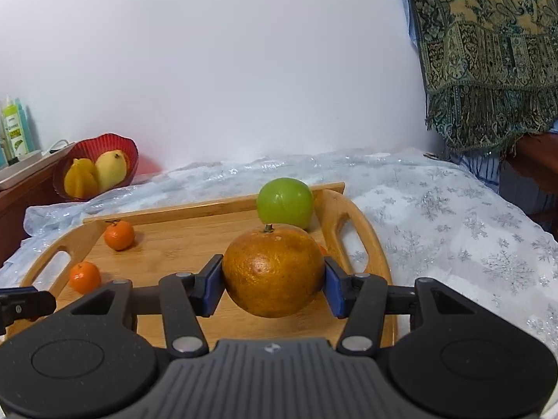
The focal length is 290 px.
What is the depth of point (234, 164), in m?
0.595
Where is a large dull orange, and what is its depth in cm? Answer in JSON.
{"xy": [273, 266], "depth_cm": 11.3}
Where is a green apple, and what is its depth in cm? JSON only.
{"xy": [284, 201], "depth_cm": 28.4}
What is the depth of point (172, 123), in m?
0.681
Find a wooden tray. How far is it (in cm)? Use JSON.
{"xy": [176, 238], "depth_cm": 32.9}
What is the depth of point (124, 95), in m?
0.650
